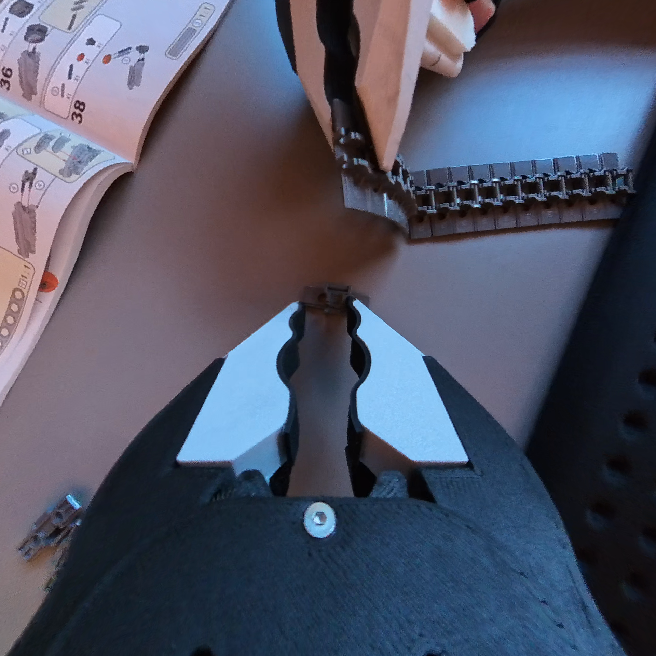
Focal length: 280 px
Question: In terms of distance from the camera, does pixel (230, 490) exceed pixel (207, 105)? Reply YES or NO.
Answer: NO

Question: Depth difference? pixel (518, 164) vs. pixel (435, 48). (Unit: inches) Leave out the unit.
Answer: 2.0

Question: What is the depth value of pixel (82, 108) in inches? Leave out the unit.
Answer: 6.5

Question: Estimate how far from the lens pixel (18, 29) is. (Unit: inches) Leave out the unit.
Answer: 6.7

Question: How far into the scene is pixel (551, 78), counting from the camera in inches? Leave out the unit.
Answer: 6.5

